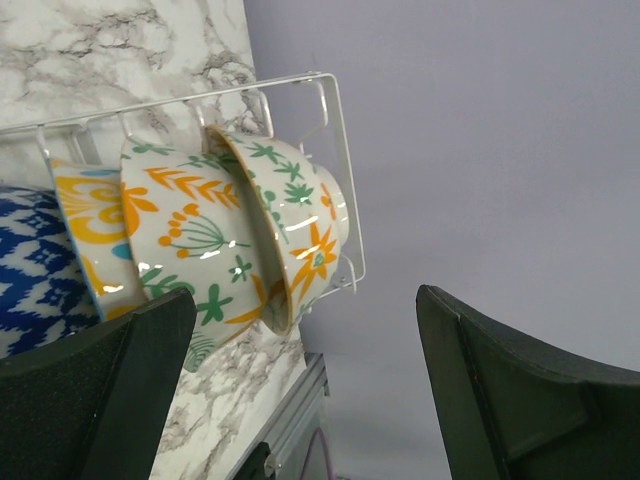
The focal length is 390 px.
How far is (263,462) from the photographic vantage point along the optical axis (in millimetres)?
538

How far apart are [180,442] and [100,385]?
378mm

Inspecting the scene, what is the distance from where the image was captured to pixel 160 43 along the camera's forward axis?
1.271ft

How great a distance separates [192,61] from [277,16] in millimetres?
182

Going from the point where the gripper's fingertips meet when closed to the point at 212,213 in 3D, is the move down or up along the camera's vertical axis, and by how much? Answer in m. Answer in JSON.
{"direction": "up", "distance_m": 0.031}

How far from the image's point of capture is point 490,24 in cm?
45.8

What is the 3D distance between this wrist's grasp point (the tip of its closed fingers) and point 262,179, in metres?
0.054

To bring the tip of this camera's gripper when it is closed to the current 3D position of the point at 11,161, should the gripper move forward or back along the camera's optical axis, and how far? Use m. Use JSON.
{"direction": "forward", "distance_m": 0.116}

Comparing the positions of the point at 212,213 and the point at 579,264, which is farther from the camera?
the point at 579,264

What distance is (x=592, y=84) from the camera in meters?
0.436

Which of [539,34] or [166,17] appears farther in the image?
[539,34]

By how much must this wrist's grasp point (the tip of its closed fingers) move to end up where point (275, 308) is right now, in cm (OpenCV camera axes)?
(-1.6, 1.2, 4.2)

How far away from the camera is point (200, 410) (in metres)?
0.434

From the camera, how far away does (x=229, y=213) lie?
0.166 m

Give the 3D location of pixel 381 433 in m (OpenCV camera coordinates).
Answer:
(0.108, 0.352, 0.728)

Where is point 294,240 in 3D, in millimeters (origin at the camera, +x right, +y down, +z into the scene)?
(-13, -2, 172)

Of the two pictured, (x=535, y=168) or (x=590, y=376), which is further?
(x=535, y=168)

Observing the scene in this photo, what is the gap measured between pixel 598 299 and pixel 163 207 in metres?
0.559

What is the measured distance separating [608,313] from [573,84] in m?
0.295

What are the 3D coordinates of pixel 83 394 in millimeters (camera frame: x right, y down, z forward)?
(-50, 31, 80)

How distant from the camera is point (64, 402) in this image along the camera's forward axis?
74 millimetres

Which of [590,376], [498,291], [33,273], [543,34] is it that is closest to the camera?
[590,376]

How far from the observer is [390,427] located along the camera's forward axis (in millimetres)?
716

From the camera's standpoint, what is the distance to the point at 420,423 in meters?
0.688

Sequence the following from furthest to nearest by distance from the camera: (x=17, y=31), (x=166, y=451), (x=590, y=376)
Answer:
(x=166, y=451), (x=17, y=31), (x=590, y=376)

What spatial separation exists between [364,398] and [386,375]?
0.072 metres

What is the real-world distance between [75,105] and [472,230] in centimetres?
47.8
